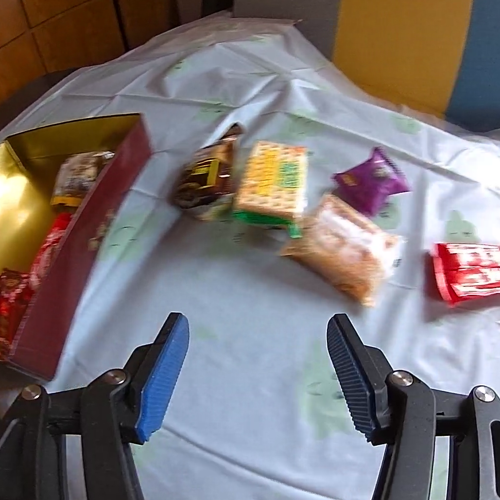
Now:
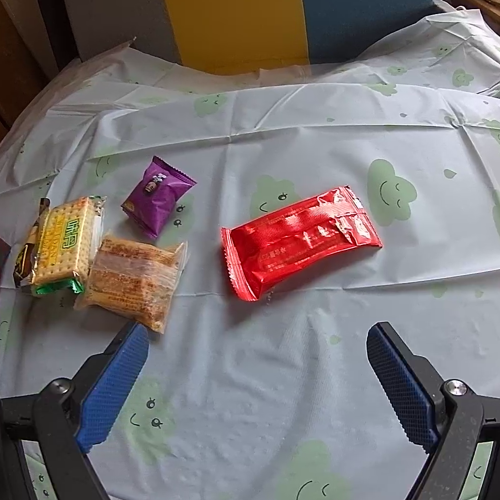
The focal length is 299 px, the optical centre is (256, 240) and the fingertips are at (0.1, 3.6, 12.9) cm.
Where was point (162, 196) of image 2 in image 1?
[387, 186]
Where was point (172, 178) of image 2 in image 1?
[395, 175]
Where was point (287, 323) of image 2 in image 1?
[465, 334]
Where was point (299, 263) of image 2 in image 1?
[482, 290]
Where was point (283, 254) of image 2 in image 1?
[473, 279]
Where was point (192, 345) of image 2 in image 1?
[393, 328]
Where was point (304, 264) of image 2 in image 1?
[485, 293]
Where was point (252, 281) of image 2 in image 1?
[451, 291]
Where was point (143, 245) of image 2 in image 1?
[368, 222]
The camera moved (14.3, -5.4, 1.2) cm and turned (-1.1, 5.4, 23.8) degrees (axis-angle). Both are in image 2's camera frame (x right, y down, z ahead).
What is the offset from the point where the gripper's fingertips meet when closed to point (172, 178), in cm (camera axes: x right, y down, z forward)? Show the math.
In image 1: (395, 175)
Lens distortion: too large to triangulate
Depth ≈ 25.0 cm
Right of the camera ≈ -7.3 cm
Down from the camera ≈ -5.4 cm
From the fingertips = (right, down, depth) − fingertips = (-7.3, -5.4, 25.0) − (0.1, 3.6, 12.9) = (-7.4, -9.0, 12.1) cm
Between the fingers? no
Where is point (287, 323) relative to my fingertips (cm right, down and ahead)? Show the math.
In image 1: (465, 334)
Lens distortion: too large to triangulate
Depth ≈ 19.4 cm
Right of the camera ≈ 2.1 cm
Down from the camera ≈ 5.6 cm
From the fingertips = (right, down, depth) − fingertips = (2.1, 5.6, 19.4) − (0.1, 3.6, 12.9) = (2.0, 2.0, 6.5) cm
Between the fingers? no
